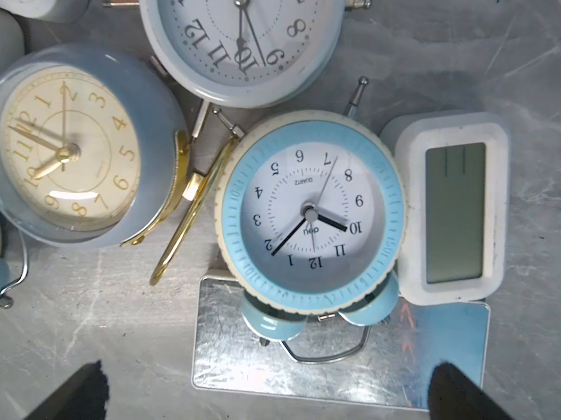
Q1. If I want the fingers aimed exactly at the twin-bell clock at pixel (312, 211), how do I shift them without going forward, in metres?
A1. right: 0.017 and up: 0.010

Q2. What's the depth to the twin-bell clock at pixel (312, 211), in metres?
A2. 0.151

